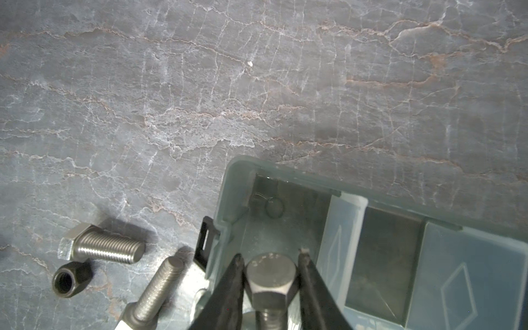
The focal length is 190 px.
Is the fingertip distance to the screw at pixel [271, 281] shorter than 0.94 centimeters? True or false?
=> False.
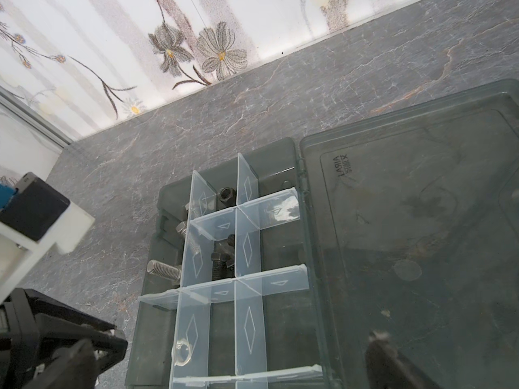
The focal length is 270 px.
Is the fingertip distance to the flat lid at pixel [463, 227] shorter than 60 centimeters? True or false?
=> True.
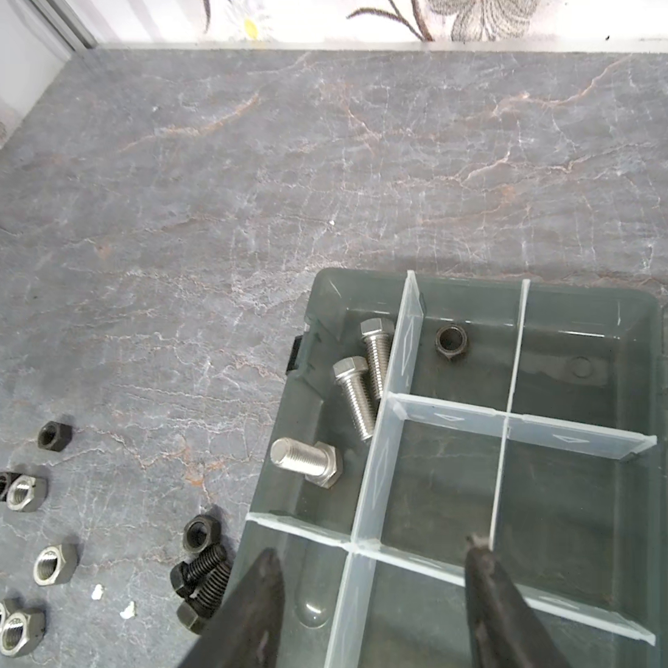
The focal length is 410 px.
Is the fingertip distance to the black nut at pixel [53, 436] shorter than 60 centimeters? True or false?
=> True.
